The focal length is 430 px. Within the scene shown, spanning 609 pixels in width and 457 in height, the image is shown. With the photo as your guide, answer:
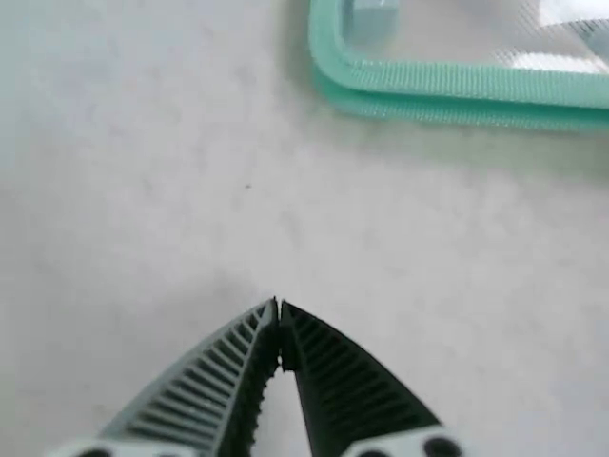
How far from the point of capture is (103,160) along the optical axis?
191 millimetres

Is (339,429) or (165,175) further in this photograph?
(165,175)

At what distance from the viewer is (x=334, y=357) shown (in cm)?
10.5

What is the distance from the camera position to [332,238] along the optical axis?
0.181m

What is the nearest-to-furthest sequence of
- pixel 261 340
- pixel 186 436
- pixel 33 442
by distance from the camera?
pixel 186 436, pixel 261 340, pixel 33 442

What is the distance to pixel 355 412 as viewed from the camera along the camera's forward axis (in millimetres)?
90

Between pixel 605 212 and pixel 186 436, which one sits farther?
pixel 605 212

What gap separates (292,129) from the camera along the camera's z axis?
0.188m

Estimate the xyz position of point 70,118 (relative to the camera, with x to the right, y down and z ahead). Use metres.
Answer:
(-0.105, -0.051, 0.195)

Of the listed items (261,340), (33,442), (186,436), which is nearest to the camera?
(186,436)

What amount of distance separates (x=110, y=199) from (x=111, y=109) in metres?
0.041

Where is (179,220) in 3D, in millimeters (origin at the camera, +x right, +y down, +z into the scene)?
(-54, -5, 185)

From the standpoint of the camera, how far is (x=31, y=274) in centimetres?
18.5

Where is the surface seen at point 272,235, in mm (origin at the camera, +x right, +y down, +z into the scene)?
(-14, 1, 182)

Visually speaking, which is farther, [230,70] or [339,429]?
[230,70]

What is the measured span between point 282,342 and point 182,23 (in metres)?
0.156

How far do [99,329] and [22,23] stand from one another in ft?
0.492

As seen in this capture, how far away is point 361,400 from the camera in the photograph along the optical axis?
93 mm

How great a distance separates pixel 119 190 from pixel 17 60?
0.272 feet

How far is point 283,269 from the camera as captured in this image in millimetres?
180

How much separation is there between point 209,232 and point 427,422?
0.404 ft

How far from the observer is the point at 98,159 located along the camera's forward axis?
191 mm
